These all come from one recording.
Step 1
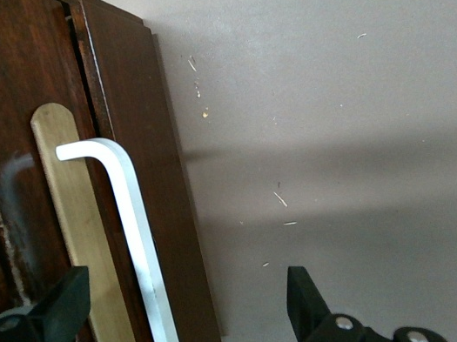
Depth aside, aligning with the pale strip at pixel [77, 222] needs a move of 5 centimeters to the left and 3 centimeters up.
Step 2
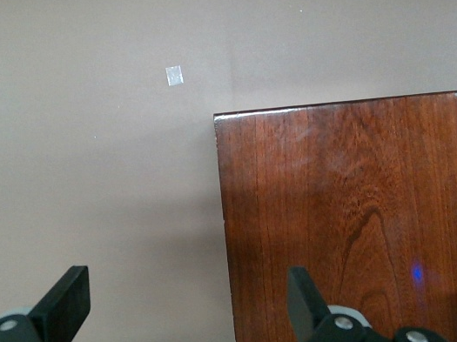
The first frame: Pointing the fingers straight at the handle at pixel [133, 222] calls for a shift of 3 centimeters to the left and 3 centimeters up.
